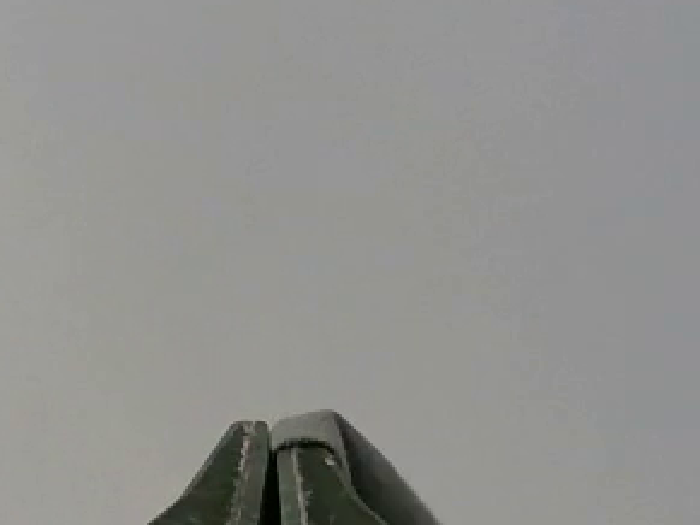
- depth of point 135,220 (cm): 56
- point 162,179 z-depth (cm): 54
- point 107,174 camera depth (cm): 55
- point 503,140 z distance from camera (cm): 50
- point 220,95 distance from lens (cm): 52
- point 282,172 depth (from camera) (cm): 53
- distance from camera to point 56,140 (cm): 55
